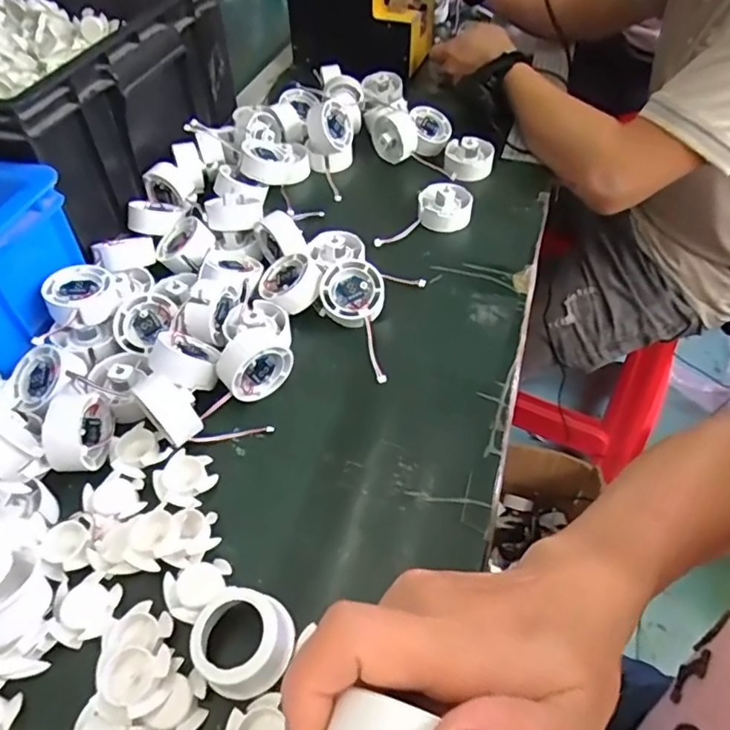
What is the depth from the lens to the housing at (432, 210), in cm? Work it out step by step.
Edges: (373, 240), (470, 221)
Real size across the line of sight ~ 10.1 cm
Size in the image = sqrt((470 - 373)**2 + (240 - 221)**2) = 99 px
Focal length ~ 570 px
Distance = focal length * real size / size in the image = 570 * 10.1 / 99 = 58.2 cm
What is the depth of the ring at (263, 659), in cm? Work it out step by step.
Edges: (242, 587), (242, 700)
Real size across the line of sight ~ 6.3 cm
Size in the image = 700 - 587 = 113 px
Distance = focal length * real size / size in the image = 570 * 6.3 / 113 = 31.8 cm
